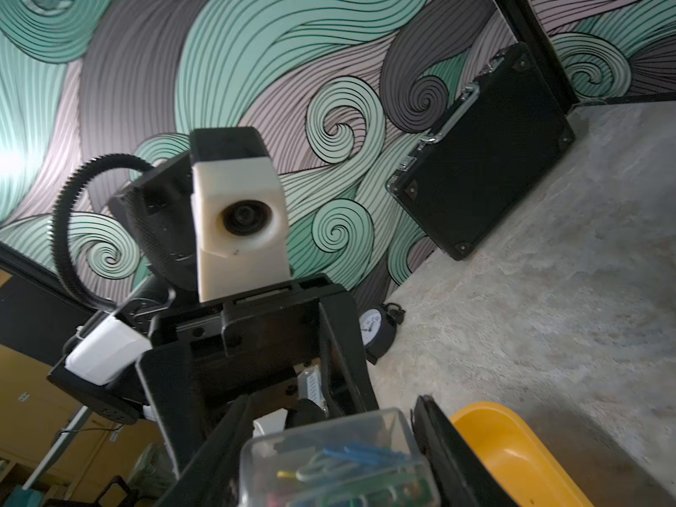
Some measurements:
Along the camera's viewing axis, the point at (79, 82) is 463 millimetres out.
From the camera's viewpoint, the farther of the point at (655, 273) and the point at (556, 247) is the point at (556, 247).
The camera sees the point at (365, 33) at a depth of 534 millimetres.
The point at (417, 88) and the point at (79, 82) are 611 millimetres apart.
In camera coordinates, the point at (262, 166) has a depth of 110 millimetres.
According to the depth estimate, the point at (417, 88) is 586 millimetres from the camera.
